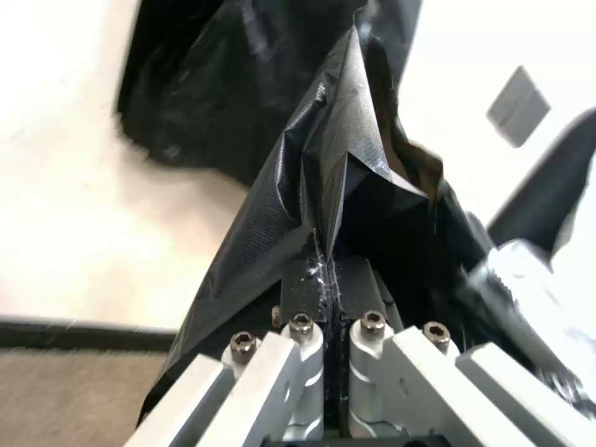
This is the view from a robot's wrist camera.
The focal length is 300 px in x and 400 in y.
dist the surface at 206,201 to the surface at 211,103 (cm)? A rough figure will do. 19
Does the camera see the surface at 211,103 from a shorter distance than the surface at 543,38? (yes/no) Yes
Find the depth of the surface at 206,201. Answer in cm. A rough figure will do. 52
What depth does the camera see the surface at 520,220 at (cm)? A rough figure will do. 55
